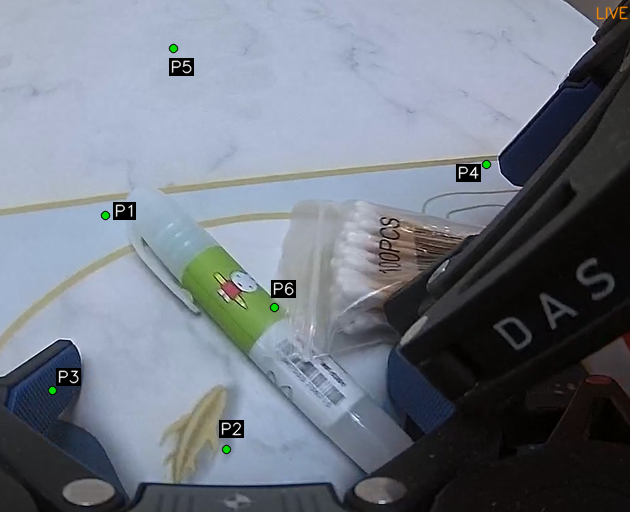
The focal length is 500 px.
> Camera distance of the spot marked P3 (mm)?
109
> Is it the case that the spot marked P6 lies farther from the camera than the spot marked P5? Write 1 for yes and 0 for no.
0
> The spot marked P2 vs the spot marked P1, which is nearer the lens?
spot marked P2
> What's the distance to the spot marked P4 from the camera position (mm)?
247
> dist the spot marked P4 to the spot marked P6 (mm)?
151
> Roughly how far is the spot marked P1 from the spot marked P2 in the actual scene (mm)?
107
